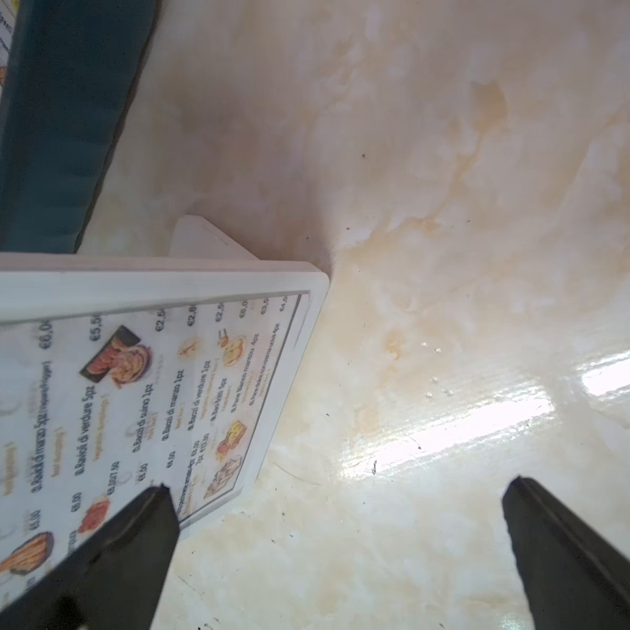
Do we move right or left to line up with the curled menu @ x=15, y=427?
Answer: left
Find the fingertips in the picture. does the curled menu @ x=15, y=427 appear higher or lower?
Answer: higher
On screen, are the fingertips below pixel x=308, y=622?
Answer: no
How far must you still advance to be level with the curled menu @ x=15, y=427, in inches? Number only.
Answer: 0.7
